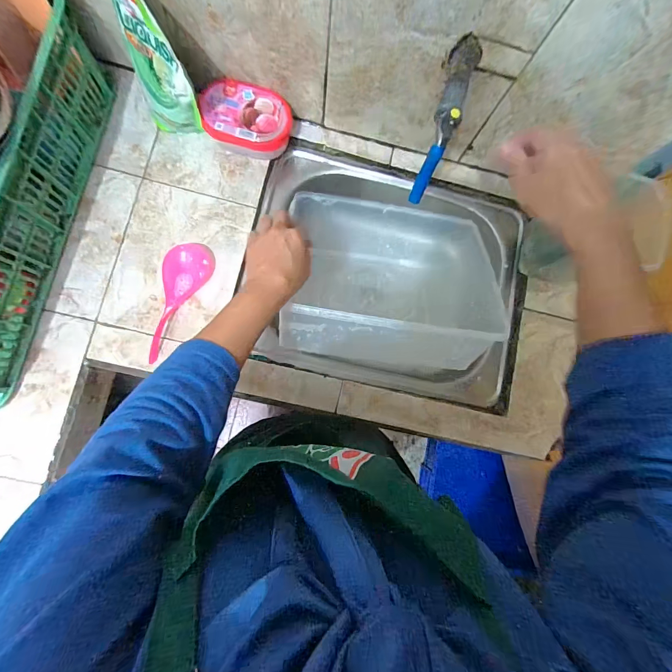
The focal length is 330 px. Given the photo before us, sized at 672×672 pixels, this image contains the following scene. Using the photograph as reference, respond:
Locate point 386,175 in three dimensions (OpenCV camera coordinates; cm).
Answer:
(9.4, -29.7, 60.8)

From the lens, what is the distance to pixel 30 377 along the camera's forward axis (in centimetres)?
49.5

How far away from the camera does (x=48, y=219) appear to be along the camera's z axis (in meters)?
0.487

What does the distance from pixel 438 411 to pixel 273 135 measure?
53.0 cm

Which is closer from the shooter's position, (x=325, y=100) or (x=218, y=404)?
(x=218, y=404)

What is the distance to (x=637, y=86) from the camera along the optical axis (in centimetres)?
39.9

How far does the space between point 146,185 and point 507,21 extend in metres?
0.547

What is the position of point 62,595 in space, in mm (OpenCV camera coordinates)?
(-151, 143, 182)

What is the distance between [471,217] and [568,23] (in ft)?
0.956

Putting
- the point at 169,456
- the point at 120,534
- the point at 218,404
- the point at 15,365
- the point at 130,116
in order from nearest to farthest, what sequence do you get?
the point at 120,534 → the point at 169,456 → the point at 218,404 → the point at 15,365 → the point at 130,116

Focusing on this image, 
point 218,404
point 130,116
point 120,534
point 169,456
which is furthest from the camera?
point 130,116

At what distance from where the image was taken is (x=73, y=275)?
1.699 feet

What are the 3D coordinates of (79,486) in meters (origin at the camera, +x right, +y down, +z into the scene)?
(-0.176, 0.103, 0.226)

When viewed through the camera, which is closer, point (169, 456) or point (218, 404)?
point (169, 456)

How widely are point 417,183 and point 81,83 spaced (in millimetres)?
516

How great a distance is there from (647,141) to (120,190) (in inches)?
31.33

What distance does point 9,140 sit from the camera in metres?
0.396

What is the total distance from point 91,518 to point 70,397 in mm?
372

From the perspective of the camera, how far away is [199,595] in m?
0.192

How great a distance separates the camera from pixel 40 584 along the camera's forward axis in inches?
7.24

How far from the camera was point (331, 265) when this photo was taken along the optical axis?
0.692 metres

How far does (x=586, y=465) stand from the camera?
28.8 cm
